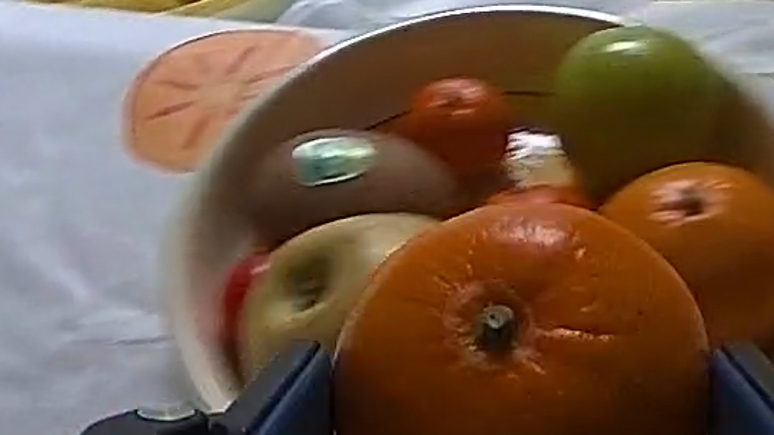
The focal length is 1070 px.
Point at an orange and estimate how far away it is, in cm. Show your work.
Pixel: (517, 395)
Opposite edges: (335, 389), (706, 389)
Apparent span = 706 - 335 = 371 px
Real span ≈ 4.5 cm
Distance from the camera = focal length × real span / apparent span = 1070 × 4.5 / 371 = 13.0 cm
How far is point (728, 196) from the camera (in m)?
0.278
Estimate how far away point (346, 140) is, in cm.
31.7
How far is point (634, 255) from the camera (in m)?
0.132
